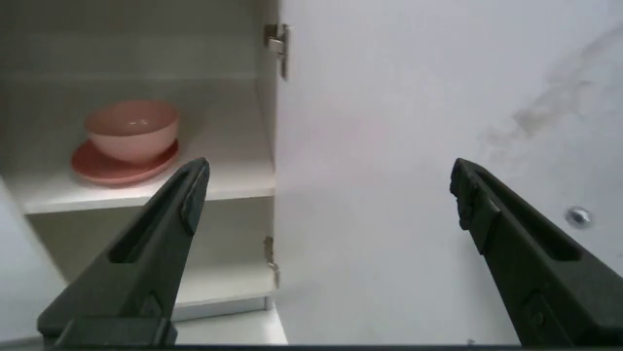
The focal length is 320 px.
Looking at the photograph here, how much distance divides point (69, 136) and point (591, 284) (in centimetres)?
69.7

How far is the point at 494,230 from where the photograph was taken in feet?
0.301

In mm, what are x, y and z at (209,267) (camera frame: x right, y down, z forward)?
(-217, 195, 674)

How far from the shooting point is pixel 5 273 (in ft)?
1.512

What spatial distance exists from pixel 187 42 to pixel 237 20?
0.424ft

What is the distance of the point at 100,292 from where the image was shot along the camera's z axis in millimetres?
67

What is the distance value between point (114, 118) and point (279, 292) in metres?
0.419

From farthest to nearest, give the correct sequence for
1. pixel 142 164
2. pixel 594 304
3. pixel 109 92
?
pixel 109 92 → pixel 142 164 → pixel 594 304

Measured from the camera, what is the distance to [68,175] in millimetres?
481

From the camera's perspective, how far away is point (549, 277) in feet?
0.229

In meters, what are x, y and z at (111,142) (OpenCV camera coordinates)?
(-0.285, -0.048, 0.446)

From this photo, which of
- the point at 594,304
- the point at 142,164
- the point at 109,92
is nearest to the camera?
the point at 594,304

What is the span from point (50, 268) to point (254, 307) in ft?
1.334

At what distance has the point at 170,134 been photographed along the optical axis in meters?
0.500

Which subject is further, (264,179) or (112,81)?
(112,81)

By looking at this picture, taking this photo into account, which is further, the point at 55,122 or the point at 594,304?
the point at 55,122

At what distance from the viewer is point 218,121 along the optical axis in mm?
614

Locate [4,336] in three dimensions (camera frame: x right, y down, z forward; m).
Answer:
(-0.544, 0.284, 0.555)

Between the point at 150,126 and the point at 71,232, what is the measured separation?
37.0 centimetres

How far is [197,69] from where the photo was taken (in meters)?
0.783

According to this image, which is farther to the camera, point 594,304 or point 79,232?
point 79,232

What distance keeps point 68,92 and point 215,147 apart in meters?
0.378

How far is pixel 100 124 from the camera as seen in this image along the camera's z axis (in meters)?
0.512
